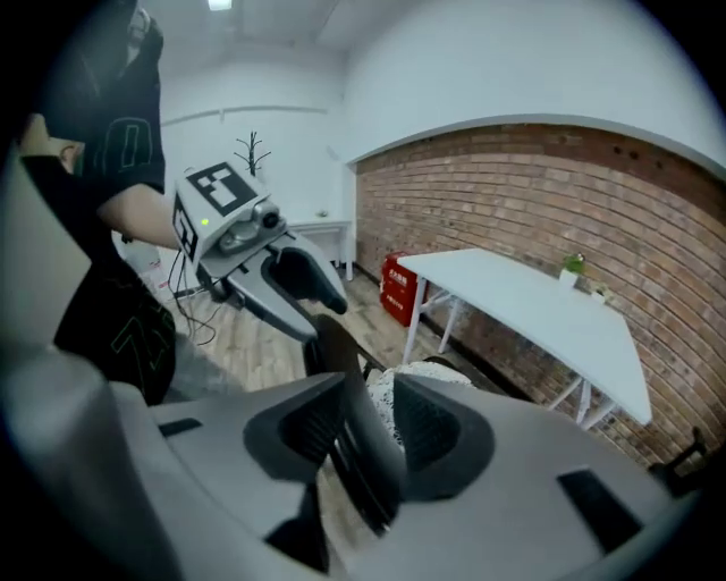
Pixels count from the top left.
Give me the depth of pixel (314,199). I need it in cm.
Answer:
About 204.2 cm.
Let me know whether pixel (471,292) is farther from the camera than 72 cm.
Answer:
No.
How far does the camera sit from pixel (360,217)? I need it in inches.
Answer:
About 82.1 in.
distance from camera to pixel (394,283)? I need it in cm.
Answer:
About 139.0 cm.
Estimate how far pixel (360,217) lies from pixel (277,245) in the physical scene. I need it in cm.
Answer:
About 209.1 cm.
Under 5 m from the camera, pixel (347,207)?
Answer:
Yes.
